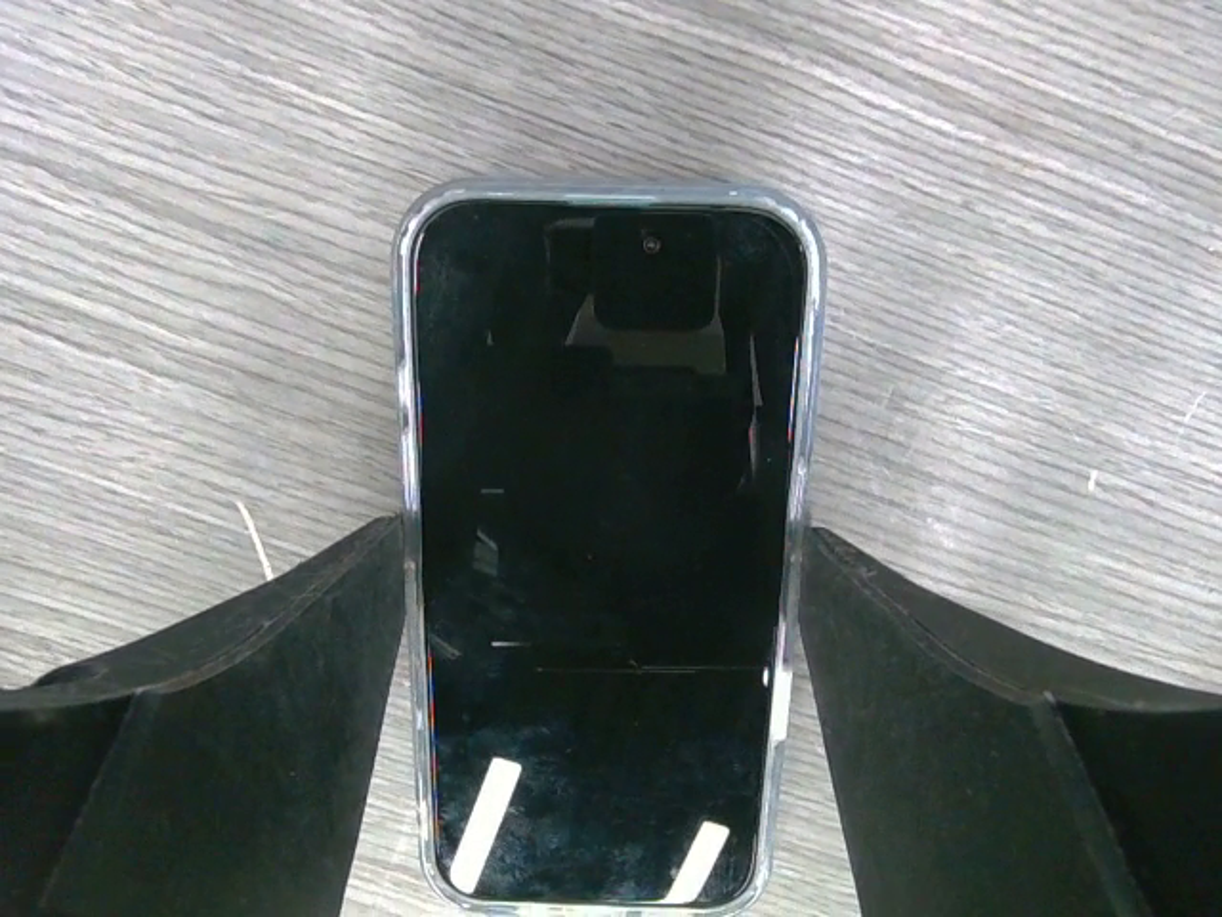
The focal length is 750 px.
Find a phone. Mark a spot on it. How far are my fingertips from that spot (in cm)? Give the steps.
Where the fingertips would meet: at (599, 548), depth ≈ 14.9 cm
Phone: at (608, 342), depth ≈ 13.3 cm
Ahead = object depth − fingertip depth = 13.3 − 14.9 = -1.6 cm
Right of the fingertips ≈ 0.2 cm
Down from the fingertips ≈ -3.8 cm
Total distance = √(ahead² + right² + down²) = √((-1.6)² + 0.2² + (-3.8)²) = 4.1 cm
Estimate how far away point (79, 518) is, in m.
0.152
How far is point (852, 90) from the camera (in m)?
0.132
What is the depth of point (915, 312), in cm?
14.0
